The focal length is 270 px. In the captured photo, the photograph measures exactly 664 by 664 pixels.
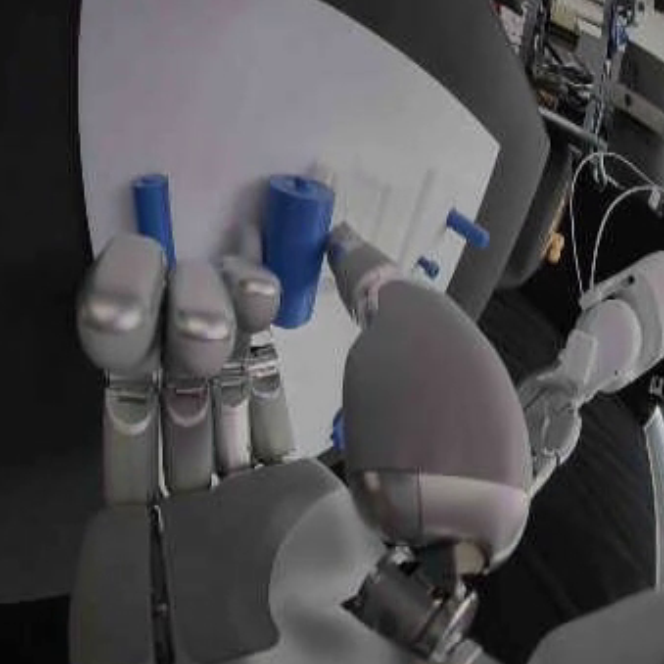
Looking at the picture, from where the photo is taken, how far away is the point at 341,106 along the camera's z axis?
0.122 meters

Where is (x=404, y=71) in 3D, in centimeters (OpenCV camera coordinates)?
(5.2, -13.2, 13.3)

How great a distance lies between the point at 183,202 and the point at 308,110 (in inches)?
2.84

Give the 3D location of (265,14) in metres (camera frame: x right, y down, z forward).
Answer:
(-0.024, -0.108, 0.075)

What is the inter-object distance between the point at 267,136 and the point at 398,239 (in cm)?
14.2

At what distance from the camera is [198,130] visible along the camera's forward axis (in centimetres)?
8.7

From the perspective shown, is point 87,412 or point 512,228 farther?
point 512,228

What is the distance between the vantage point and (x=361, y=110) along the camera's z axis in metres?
0.130

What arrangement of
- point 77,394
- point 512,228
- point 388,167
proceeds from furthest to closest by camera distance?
point 512,228 > point 388,167 > point 77,394

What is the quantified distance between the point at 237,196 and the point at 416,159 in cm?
14.1

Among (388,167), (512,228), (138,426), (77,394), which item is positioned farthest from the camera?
(512,228)

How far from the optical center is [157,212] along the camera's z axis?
0.077 metres

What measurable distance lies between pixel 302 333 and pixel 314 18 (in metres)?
0.164

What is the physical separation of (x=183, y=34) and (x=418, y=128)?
16.1cm

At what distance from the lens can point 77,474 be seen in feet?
0.414

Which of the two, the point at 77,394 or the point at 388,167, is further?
the point at 388,167

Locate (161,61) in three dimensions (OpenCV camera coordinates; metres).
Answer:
(-0.062, -0.082, 0.063)

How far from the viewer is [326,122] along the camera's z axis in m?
0.122

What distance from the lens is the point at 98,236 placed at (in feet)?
0.259

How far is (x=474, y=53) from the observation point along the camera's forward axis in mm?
163

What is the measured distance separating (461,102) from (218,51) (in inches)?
8.25

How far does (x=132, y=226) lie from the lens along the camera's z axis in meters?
0.088

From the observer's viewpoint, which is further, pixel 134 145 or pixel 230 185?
pixel 230 185
